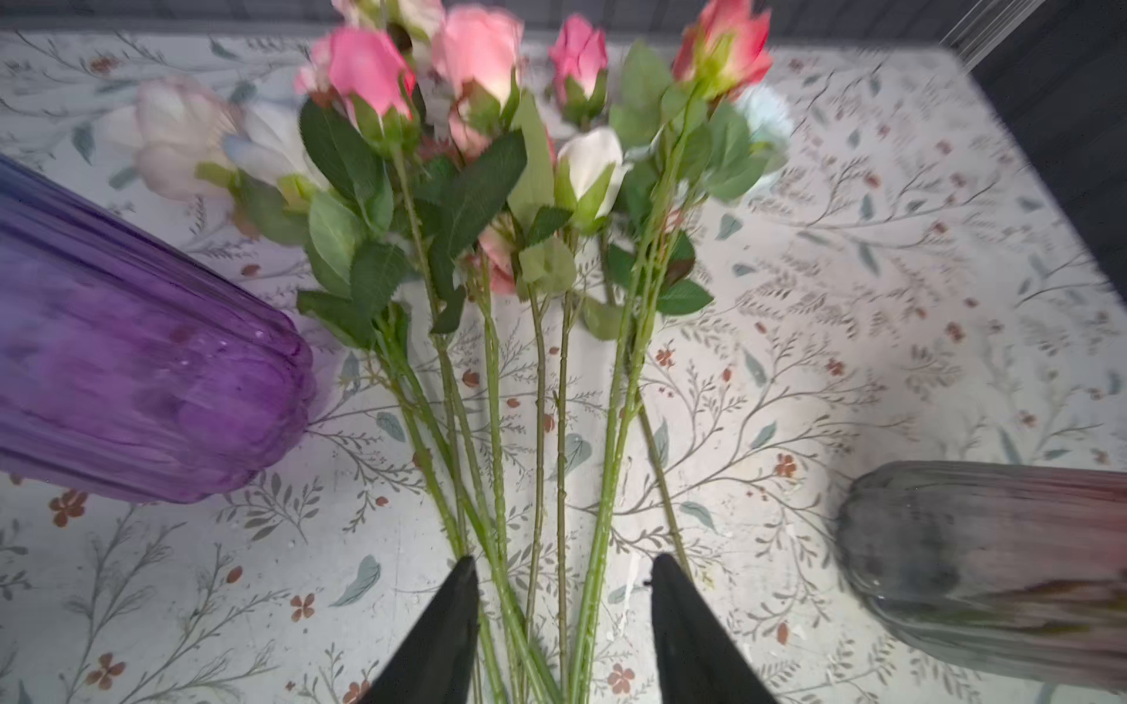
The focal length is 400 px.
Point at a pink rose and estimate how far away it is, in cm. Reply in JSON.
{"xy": [722, 57], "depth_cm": 28.8}
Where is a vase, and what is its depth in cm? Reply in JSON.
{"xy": [984, 553], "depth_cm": 18.0}
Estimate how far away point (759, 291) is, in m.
0.317
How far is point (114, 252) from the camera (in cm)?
13.0
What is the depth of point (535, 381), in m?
0.264
